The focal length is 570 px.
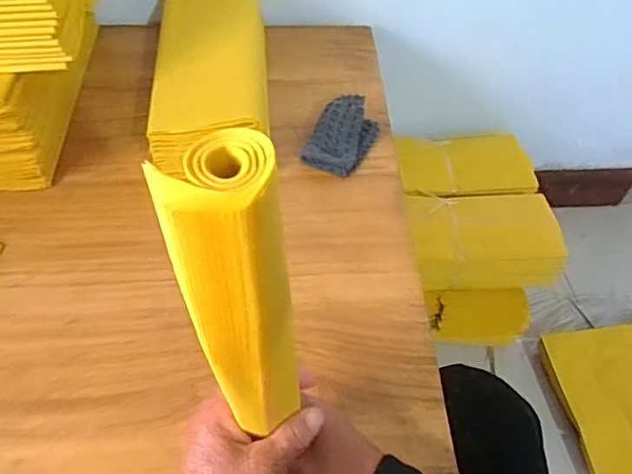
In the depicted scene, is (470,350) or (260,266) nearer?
(260,266)

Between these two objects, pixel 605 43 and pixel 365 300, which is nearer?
pixel 365 300

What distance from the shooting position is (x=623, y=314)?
42.68 inches

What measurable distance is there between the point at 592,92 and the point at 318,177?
77.6cm

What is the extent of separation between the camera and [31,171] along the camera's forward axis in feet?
2.04

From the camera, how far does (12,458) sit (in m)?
0.46

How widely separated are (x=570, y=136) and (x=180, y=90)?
2.993 ft

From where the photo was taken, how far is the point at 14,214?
61.9 cm

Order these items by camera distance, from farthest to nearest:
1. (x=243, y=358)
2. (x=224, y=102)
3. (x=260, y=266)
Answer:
(x=224, y=102) → (x=243, y=358) → (x=260, y=266)

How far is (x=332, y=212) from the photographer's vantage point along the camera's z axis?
2.056 ft

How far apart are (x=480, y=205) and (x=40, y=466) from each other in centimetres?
65.7

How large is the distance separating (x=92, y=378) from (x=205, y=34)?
0.41 m

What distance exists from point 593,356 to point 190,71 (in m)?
0.79

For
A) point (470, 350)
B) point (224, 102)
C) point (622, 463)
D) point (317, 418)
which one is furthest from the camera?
point (470, 350)

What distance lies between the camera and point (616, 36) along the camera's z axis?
1.08 meters

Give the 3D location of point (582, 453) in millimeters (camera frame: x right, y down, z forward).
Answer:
(426, 346, 911)

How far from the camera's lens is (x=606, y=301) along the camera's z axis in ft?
3.62

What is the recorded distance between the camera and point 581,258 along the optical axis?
1.24m

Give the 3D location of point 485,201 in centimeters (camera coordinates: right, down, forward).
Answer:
(25.5, -5.3, 85.6)

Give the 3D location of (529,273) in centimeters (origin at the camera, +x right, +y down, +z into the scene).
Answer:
(32.2, 5.6, 86.3)

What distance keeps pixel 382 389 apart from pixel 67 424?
0.894 feet

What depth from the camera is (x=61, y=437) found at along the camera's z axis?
1.562 feet
